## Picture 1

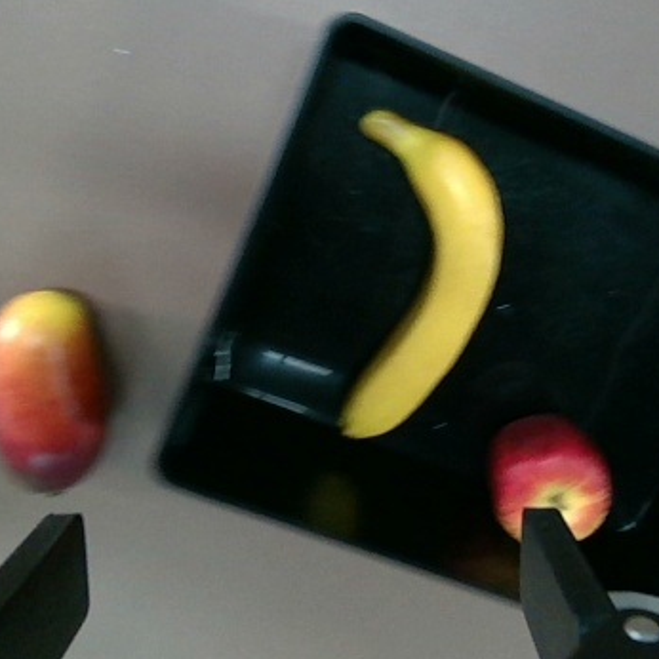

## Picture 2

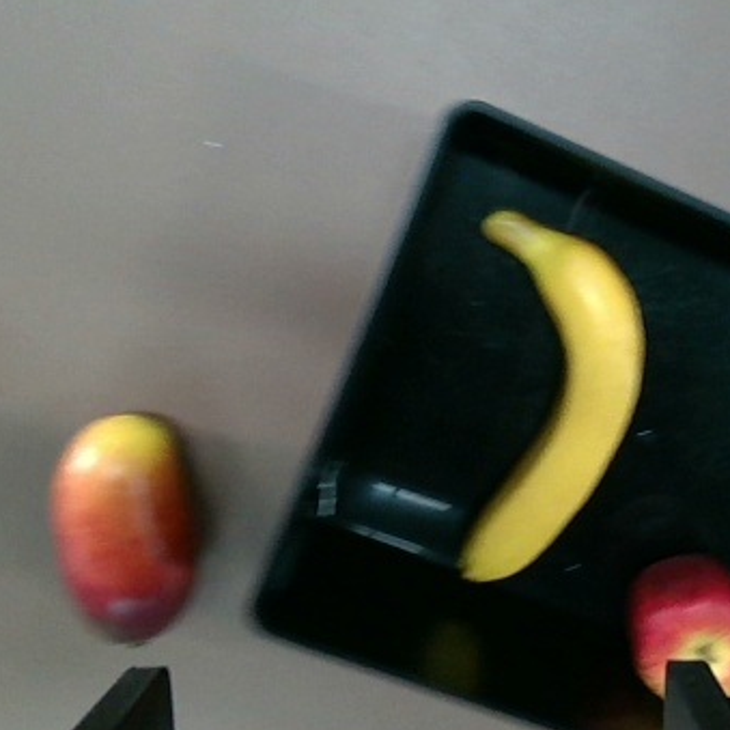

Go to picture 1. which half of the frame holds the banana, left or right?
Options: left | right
right
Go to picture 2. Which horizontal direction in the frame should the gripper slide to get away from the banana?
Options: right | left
left
